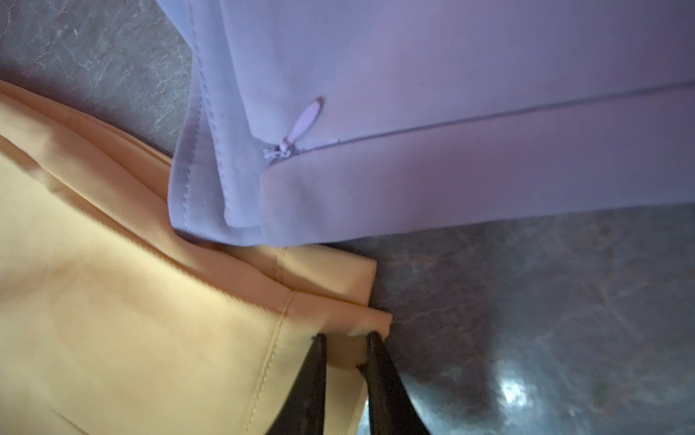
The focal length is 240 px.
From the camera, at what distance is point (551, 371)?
0.08m

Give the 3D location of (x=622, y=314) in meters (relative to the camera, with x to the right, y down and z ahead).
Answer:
(0.086, 0.029, 0.075)

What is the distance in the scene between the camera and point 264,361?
105 millimetres

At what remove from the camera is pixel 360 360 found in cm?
9.4

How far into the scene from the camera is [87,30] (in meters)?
0.15

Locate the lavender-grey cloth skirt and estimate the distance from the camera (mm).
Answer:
[414, 113], 74 mm

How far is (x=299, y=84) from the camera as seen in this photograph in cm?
8.0

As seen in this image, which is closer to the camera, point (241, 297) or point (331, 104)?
point (331, 104)

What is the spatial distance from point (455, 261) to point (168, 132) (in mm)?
151

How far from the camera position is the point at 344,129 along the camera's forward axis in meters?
0.08

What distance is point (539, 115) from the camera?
0.07 meters

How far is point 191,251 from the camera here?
0.10 m

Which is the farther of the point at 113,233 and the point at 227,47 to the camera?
the point at 113,233

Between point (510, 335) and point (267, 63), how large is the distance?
0.12 metres

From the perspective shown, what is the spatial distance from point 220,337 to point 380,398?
7.4cm

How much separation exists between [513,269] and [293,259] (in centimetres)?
8.3

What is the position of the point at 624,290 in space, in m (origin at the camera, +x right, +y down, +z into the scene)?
(0.086, 0.022, 0.074)
